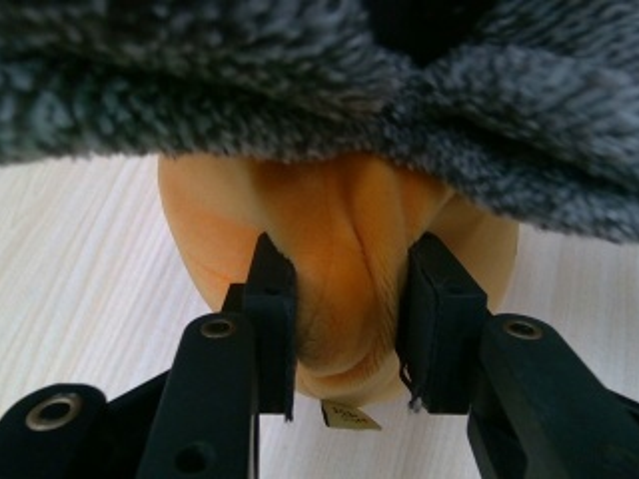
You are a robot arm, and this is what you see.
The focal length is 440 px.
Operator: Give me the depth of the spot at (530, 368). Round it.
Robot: Approximately 6 cm.
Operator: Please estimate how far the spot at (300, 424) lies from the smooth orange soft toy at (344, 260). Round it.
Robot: Approximately 14 cm.
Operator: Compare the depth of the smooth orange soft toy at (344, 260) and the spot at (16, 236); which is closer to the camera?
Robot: The smooth orange soft toy at (344, 260).
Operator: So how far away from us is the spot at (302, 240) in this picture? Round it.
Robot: Approximately 8 cm.
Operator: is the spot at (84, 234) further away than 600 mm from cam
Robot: No.
